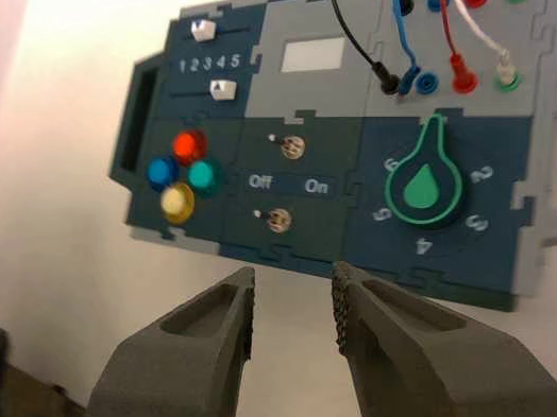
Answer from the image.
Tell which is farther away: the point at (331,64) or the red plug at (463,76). point at (331,64)
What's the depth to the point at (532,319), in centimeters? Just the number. 30.8
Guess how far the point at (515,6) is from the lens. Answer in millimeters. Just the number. 266
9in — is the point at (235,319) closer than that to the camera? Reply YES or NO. YES
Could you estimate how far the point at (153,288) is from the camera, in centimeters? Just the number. 48.4
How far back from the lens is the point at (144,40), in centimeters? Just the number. 57.1
